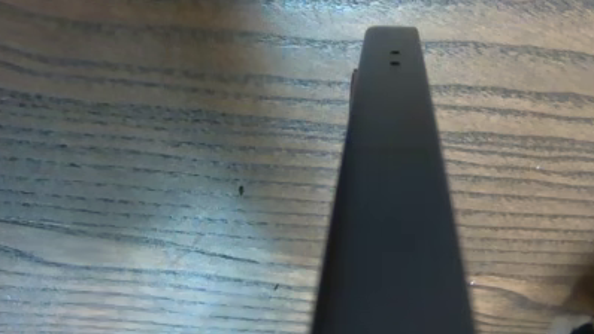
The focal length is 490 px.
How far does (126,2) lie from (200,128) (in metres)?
0.039

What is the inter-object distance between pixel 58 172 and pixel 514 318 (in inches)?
7.96

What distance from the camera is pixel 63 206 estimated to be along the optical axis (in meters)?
0.150

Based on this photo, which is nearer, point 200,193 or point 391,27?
point 391,27

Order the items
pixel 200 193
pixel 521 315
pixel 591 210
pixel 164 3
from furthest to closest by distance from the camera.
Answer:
1. pixel 521 315
2. pixel 591 210
3. pixel 200 193
4. pixel 164 3

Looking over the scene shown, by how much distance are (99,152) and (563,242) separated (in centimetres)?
19.0

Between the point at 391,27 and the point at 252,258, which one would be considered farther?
the point at 252,258

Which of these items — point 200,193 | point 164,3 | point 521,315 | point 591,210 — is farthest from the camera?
point 521,315

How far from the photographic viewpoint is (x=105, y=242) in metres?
0.159

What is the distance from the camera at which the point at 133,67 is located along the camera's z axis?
0.136 metres

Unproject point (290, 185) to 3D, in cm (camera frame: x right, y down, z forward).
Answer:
(-0.2, 0.6, 16.3)

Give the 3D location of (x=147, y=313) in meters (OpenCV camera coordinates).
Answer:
(-0.052, 0.051, 0.175)

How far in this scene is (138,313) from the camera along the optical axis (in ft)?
0.571

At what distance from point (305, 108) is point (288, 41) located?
21mm

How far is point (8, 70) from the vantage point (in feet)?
0.428

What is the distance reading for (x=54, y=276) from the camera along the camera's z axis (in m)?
0.161

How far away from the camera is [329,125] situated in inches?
6.12

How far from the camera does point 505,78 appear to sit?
0.160m

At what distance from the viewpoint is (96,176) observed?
0.486 feet

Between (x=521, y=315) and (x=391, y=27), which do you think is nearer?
(x=391, y=27)

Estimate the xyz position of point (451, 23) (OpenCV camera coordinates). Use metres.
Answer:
(0.048, -0.045, 0.147)

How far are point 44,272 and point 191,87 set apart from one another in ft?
0.249

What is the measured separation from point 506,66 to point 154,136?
0.379 feet
